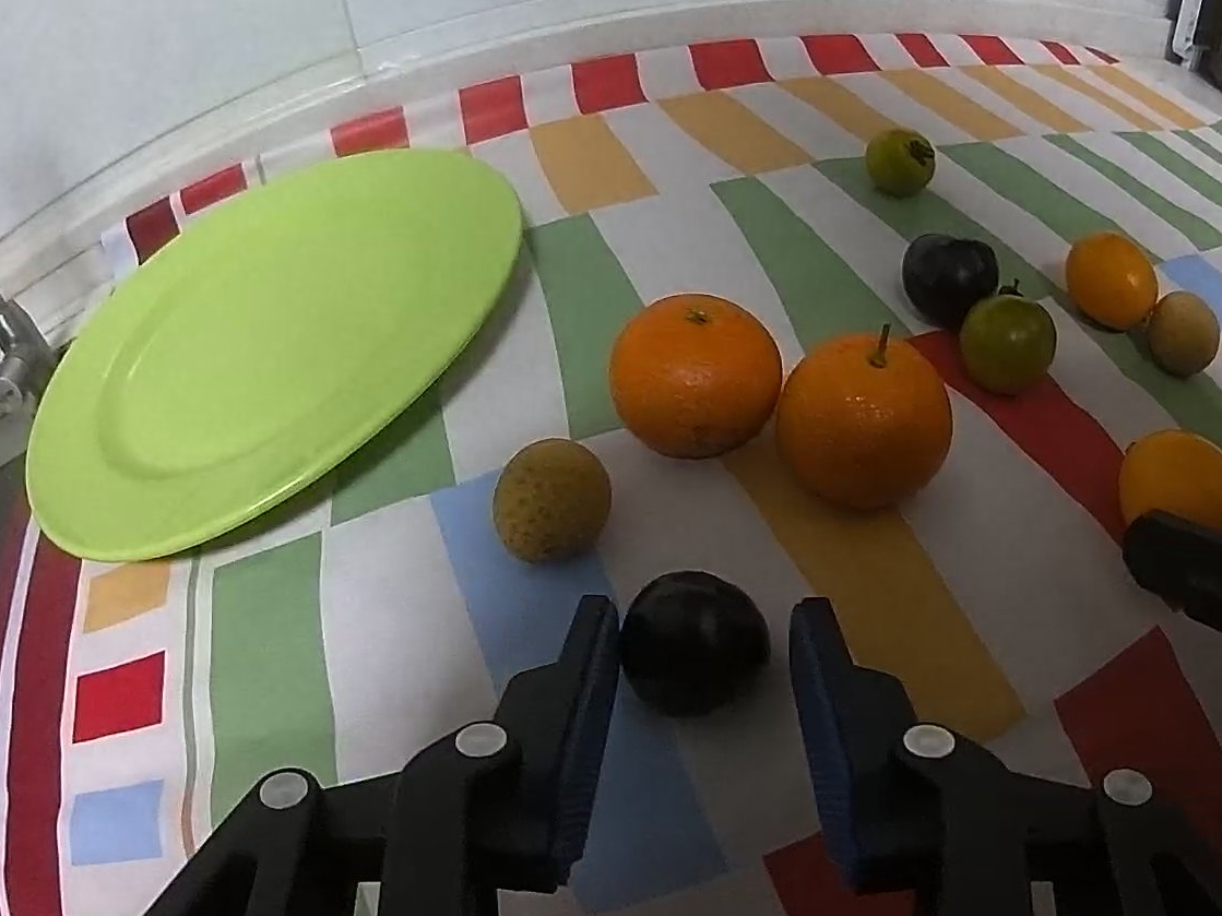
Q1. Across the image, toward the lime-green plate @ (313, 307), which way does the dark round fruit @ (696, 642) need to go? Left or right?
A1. left

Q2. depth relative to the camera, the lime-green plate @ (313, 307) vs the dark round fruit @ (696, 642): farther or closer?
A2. farther

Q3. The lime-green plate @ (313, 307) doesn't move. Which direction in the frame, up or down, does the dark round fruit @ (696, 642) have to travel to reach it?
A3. up

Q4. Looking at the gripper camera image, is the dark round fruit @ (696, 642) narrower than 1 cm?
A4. No

